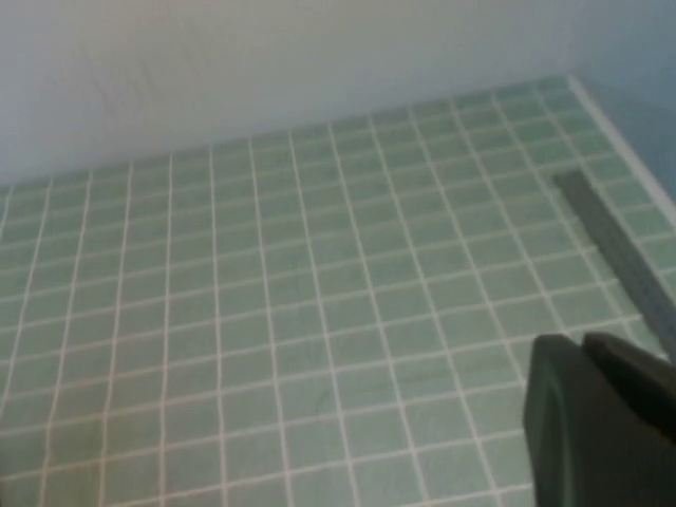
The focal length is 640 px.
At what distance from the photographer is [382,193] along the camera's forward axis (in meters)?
0.68

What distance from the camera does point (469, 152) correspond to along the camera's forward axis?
70.6 cm

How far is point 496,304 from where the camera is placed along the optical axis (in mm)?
560

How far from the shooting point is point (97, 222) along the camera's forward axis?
724mm

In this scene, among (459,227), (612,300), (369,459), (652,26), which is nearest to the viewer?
(369,459)

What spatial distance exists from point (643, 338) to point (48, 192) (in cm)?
66.3

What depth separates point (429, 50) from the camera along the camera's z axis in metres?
0.73

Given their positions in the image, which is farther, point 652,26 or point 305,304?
point 652,26

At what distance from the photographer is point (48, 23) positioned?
25.31 inches

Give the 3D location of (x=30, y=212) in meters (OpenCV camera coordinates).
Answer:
(-0.357, -0.063, 0.755)

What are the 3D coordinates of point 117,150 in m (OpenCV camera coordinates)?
(-0.263, -0.141, 0.777)

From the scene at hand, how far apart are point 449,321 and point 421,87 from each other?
1.095ft

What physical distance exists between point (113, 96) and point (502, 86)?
0.45m

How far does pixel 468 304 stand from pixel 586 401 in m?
0.49

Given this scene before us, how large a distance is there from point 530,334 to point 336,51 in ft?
1.24

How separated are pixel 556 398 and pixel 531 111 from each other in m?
0.70

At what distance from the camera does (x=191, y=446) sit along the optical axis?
51.4 centimetres

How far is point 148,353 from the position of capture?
0.58 m

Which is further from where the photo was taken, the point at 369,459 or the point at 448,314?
the point at 448,314

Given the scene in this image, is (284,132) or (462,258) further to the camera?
(284,132)

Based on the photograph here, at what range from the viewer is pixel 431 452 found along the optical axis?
1.567 ft

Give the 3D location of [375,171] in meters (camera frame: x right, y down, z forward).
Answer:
(0.044, -0.106, 0.709)

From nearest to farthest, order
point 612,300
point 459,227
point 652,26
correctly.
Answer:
point 612,300 → point 459,227 → point 652,26
